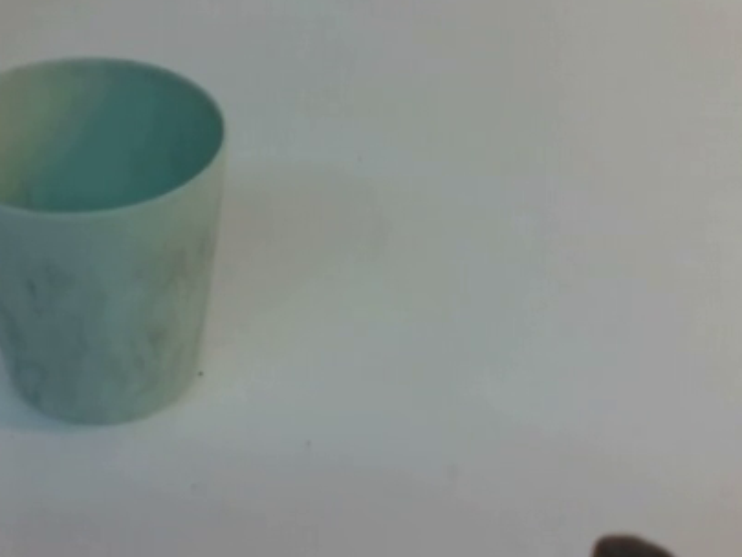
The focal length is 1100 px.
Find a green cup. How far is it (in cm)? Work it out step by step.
Position in the image: (81, 165)
Edges: (78, 59), (78, 420)
Size in the image = 420 - 59 = 361 px
Actual size ≈ 10.5 cm
Depth = focal length · actual size / size in the image = 1100 · 10.5 / 361 = 32.0 cm
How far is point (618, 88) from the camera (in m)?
0.49
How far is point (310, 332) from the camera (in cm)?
36.3
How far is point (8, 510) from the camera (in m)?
0.30
